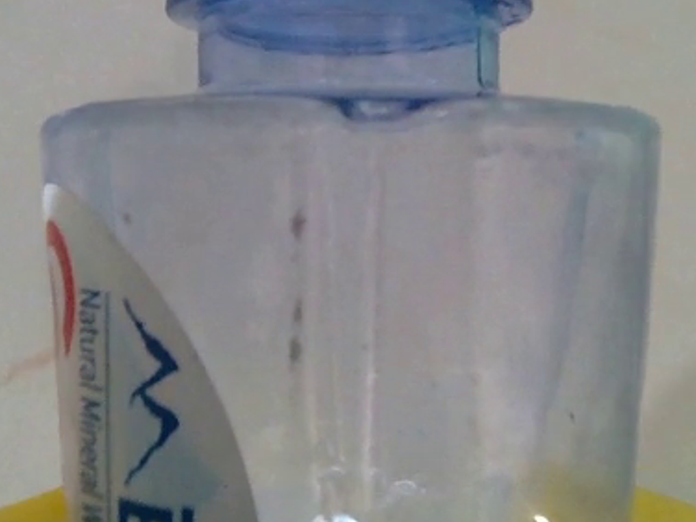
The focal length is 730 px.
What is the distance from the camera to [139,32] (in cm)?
14.5

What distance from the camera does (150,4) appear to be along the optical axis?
0.14 meters

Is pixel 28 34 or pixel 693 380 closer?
pixel 28 34

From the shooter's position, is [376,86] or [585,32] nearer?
[376,86]

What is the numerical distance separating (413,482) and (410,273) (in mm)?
17

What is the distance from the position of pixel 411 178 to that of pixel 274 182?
1.1 cm

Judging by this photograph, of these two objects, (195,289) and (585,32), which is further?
(585,32)

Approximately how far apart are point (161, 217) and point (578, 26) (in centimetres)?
14.1

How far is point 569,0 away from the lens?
0.547 feet

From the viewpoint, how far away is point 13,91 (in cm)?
14.1

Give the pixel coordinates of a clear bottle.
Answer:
(361, 345)

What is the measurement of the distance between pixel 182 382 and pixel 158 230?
1.2 cm

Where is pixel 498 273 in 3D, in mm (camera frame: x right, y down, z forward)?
(13, 1, 61)

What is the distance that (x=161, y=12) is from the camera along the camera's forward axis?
0.15m

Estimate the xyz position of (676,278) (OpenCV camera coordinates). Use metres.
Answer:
(0.083, 0.004, 0.186)

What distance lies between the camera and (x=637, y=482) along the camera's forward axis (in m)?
0.19

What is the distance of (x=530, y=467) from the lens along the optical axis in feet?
0.21

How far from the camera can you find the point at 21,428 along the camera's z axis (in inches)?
6.04
